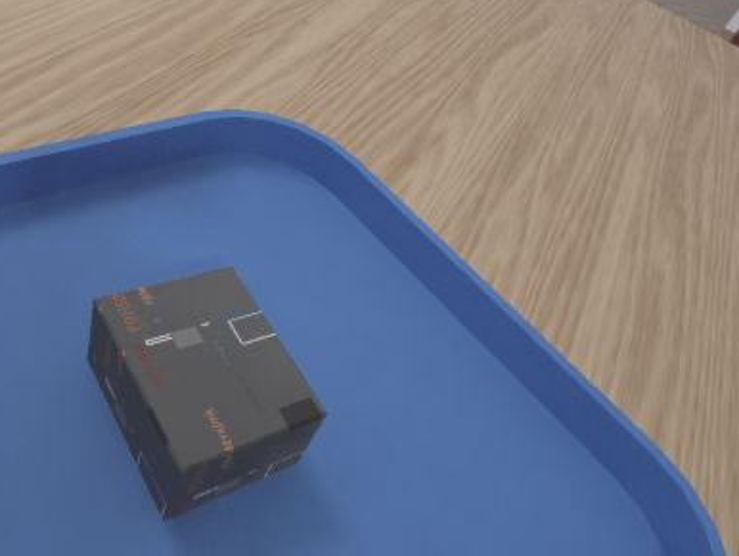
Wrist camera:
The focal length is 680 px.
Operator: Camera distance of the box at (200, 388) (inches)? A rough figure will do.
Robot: 7 in
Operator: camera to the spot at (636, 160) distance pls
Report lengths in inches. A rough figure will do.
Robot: 19 in
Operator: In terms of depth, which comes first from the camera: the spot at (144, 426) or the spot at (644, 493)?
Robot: the spot at (144, 426)
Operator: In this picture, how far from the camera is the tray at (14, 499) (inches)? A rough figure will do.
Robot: 7 in
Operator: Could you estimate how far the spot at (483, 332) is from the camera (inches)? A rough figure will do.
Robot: 12 in
